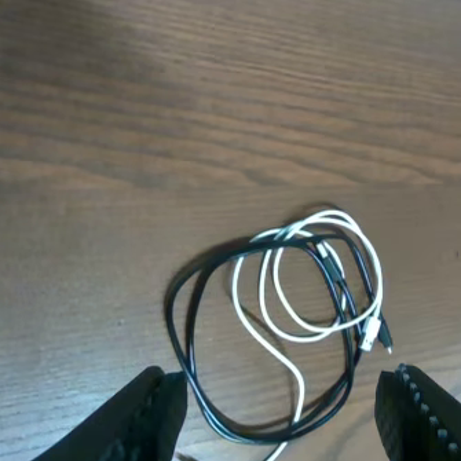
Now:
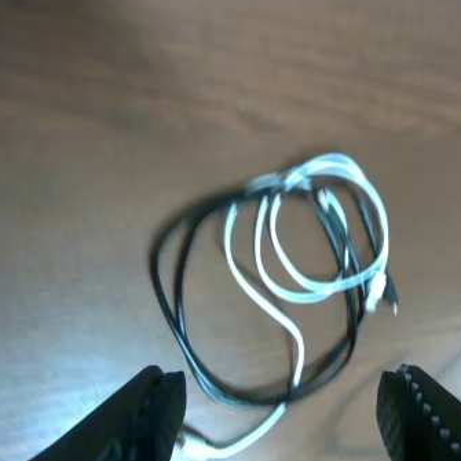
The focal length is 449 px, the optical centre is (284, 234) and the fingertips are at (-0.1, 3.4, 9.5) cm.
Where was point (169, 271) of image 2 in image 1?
[182, 316]
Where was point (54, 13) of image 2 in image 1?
[87, 88]
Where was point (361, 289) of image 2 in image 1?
[357, 332]
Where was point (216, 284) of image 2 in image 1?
[224, 327]
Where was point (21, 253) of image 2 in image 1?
[50, 300]
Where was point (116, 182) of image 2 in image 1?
[136, 235]
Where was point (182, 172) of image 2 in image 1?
[194, 226]
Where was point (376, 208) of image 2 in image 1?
[371, 257]
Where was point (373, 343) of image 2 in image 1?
[369, 382]
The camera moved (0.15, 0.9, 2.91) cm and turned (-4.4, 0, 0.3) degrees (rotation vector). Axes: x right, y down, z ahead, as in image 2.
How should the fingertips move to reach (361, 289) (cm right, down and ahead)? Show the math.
In image 1: (357, 332)
Lens distortion: small
Corrected for the turn = (357, 332) rotated by (4.4, 0, -0.3) degrees = (356, 296)
Parallax in y = 296 - 289 = 7 px, too small to triangulate
Estimated depth ≈ 33.9 cm
Right of the camera = (x - centre x) × depth / focal length = (361 - 284) × 33.9 / 449 = 5.8 cm
Down from the camera = (y - centre y) × depth / focal length = (289 - 234) × 33.9 / 449 = 4.2 cm
Offset = (right, down, depth) - fingertips = (5.8, 4.2, 33.9) - (-0.1, 3.4, 9.5) = (5.9, 0.8, 24.4) cm
Between the fingers? no
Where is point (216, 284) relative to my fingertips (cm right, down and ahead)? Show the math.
In image 1: (224, 327)
Lens distortion: small
Corrected for the turn = (224, 327) rotated by (4.4, 0, -0.3) degrees = (225, 292)
Parallax in x = 225 - 216 = 9 px, too small to triangulate
Estimated depth ≈ 28.3 cm
Right of the camera = (x - centre x) × depth / focal length = (216 - 284) × 28.3 / 449 = -4.3 cm
Down from the camera = (y - centre y) × depth / focal length = (284 - 234) × 28.3 / 449 = 3.2 cm
Offset = (right, down, depth) - fingertips = (-4.3, 3.2, 28.3) - (-0.1, 3.4, 9.5) = (-4.2, -0.2, 18.8) cm
Between the fingers? no
